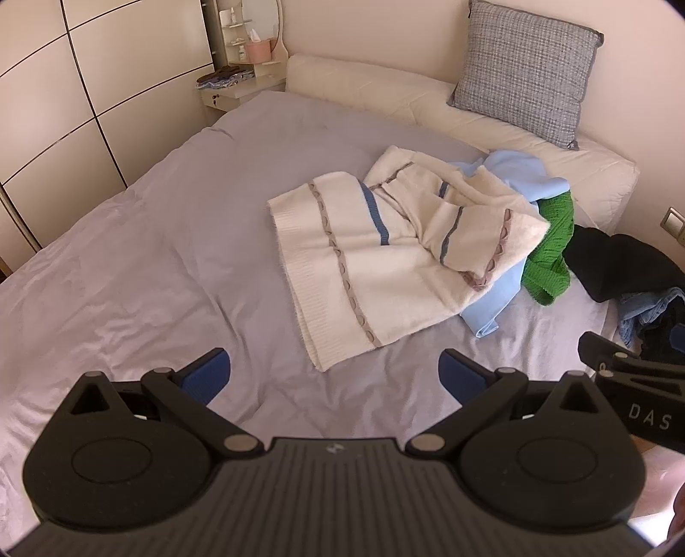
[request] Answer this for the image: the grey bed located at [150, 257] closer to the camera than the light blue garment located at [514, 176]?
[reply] No.
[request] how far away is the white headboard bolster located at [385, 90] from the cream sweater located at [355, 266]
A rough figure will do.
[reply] 729 mm.
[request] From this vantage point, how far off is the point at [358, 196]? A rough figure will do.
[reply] 687 mm.
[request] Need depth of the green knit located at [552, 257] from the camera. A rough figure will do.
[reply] 515 mm.
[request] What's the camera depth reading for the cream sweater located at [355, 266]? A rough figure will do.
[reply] 613 mm.
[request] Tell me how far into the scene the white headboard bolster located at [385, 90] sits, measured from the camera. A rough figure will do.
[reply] 967 mm.
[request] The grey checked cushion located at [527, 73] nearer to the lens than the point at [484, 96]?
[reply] Yes.
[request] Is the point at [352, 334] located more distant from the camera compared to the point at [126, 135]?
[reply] No.
